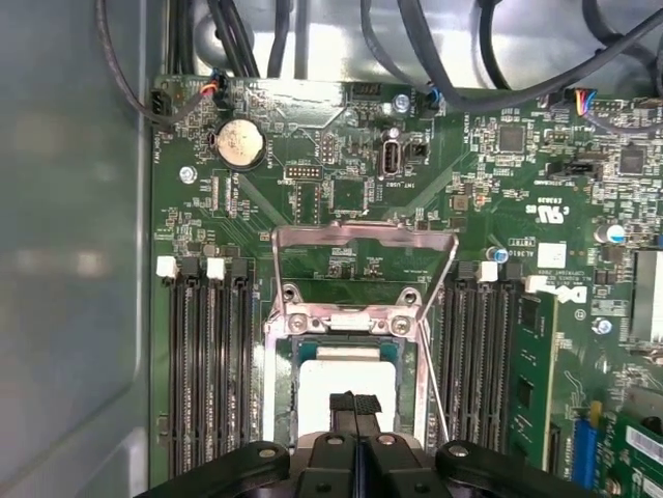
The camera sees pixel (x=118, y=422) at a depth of 16.8 centimeters.
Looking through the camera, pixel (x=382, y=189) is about 19.0 centimeters away.
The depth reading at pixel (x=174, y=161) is 18.6 centimeters.
